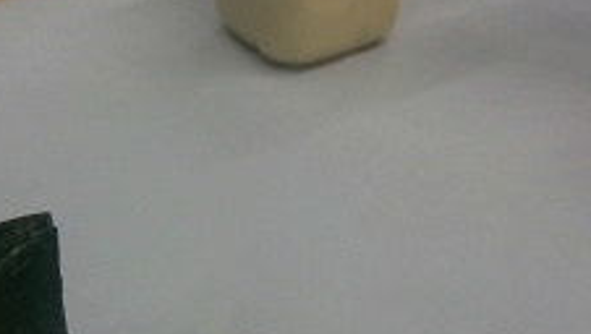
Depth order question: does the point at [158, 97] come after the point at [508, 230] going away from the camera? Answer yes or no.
yes
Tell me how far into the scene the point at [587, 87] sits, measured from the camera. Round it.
roughly 29 cm
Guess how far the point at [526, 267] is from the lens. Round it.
roughly 20 cm
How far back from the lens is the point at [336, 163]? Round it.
roughly 24 cm
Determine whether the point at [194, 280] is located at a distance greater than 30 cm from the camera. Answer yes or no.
no
